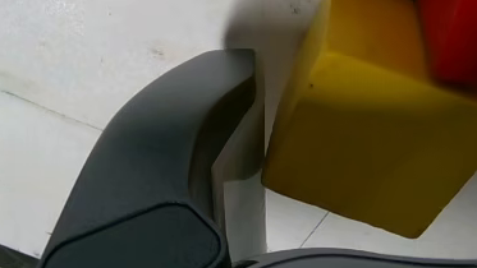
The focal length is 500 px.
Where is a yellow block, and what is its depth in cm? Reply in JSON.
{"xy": [375, 143], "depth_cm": 10.2}
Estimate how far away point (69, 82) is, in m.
0.159
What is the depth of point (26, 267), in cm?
23.2
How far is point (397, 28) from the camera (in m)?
0.106
